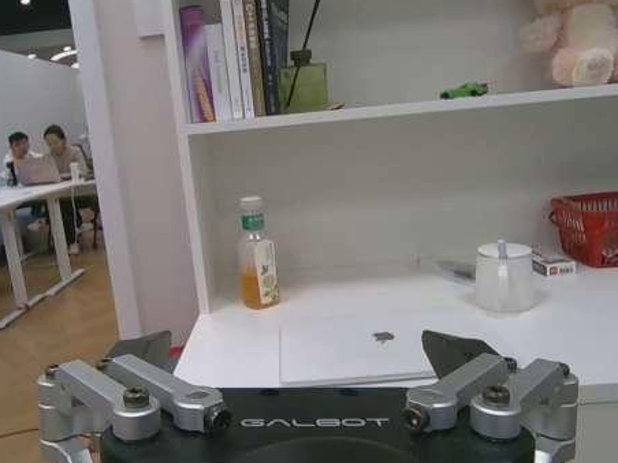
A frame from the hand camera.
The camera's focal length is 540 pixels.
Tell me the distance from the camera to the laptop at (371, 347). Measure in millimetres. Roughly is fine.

Approximately 778 mm

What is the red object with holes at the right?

a plastic basket

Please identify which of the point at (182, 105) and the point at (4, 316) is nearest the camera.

The point at (182, 105)

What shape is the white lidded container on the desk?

roughly cylindrical

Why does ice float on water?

Ice floats because it is less dense than liquid water.

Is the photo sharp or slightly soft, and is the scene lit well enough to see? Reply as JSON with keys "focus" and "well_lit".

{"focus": "slightly soft", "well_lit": true}

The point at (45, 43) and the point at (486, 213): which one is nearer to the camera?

The point at (486, 213)

